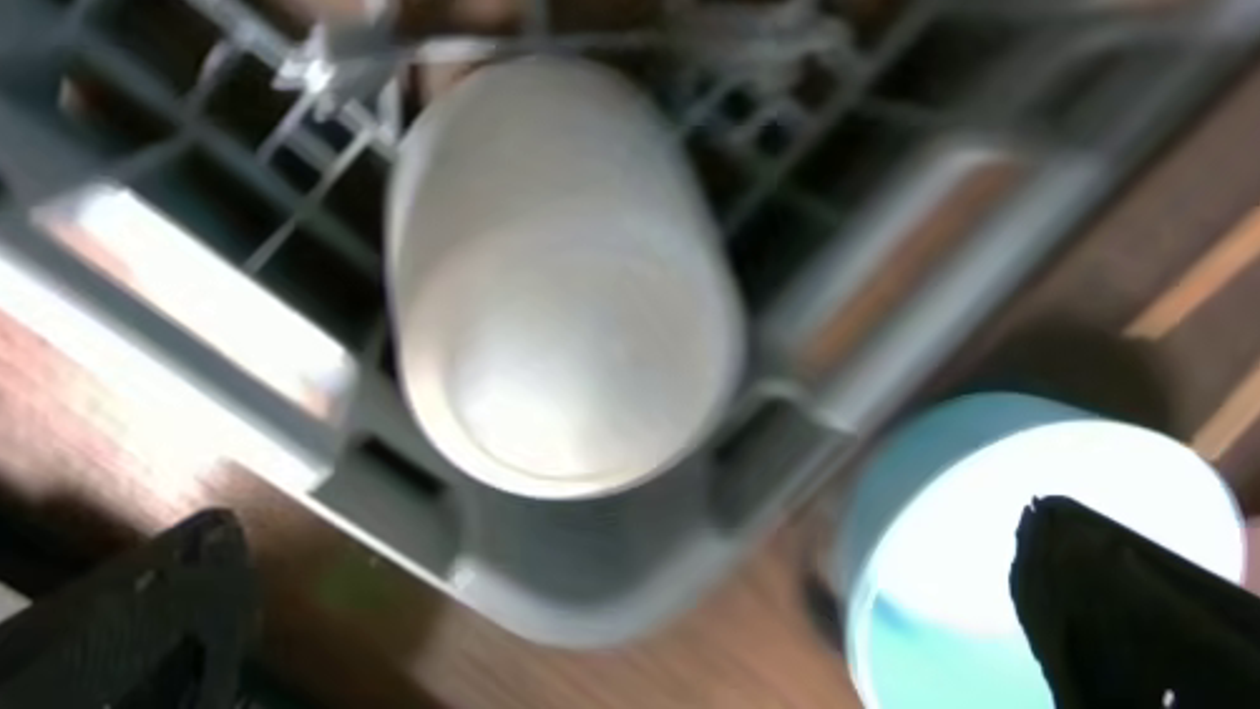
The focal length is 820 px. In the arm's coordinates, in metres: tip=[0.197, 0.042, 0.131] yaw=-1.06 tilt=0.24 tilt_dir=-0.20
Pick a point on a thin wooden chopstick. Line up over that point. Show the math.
Thin wooden chopstick: at (1205, 272)
Spot straight below the gripper: (576, 396)
Gap right in the image ≈ 0.218 m
Gap up in the image ≈ -0.016 m (measured in the arm's xy plane; from this camera angle, the point appears above the landing spot)
Image right, in the arm's axes = (cos(yaw), sin(yaw)) = (cos(-1.06), sin(-1.06)) = (0.489, -0.872)
Image up, in the arm's axes = (-sin(yaw), cos(yaw)) = (0.872, 0.489)
Move = gap right × image right + gap up × image up = 0.218 × (0.489, -0.872) + (-0.016) × (0.872, 0.489) = (0.093, -0.198) m
Goal = tip + move = (0.197, 0.042) + (0.093, -0.198) = (0.290, -0.156) m
Length of the move = √(0.093² + (-0.198)²) = 0.219 m
Already lined up (within 0.02 m)? 0.219 ≥ 0.02, so no
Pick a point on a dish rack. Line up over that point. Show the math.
Dish rack: at (909, 147)
Spot straight below the gripper: (576, 396)
Gap right in the image ≈ 0.079 m
Gap up in the image ≈ 0.034 m
Image right, in the arm's axes = (cos(yaw), sin(yaw)) = (cos(-1.06), sin(-1.06)) = (0.489, -0.872)
Image up, in the arm's axes = (-sin(yaw), cos(yaw)) = (0.872, 0.489)
Move = gap right × image right + gap up × image up = 0.079 × (0.489, -0.872) + 0.034 × (0.872, 0.489) = (0.068, -0.052) m
Goal = tip + move = (0.197, 0.042) + (0.068, -0.052) = (0.265, -0.010) m
Length of the move = √(0.068² + (-0.052)²) = 0.086 m
Already lined up (within 0.02 m)? 0.086 ≥ 0.02, so no
